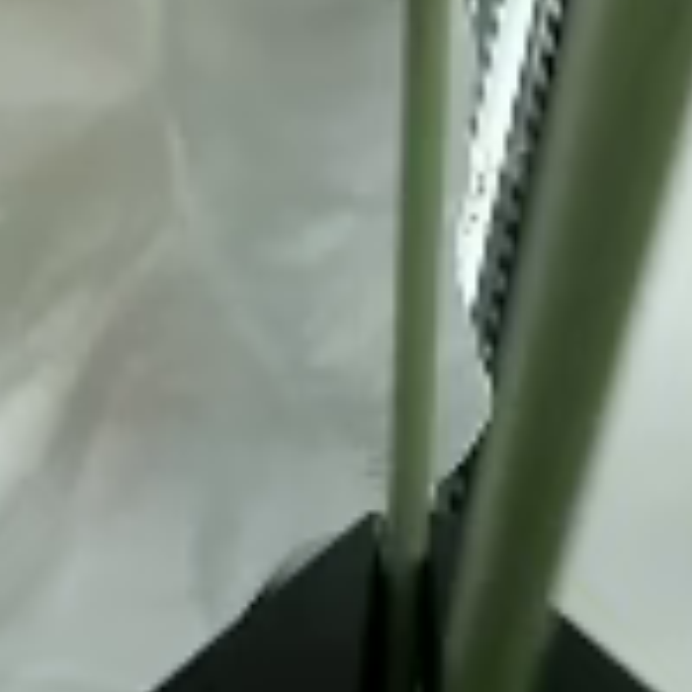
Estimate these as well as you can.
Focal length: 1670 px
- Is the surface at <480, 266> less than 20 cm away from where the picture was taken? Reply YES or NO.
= NO.
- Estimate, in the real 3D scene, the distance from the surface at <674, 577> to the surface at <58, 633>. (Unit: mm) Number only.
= 136
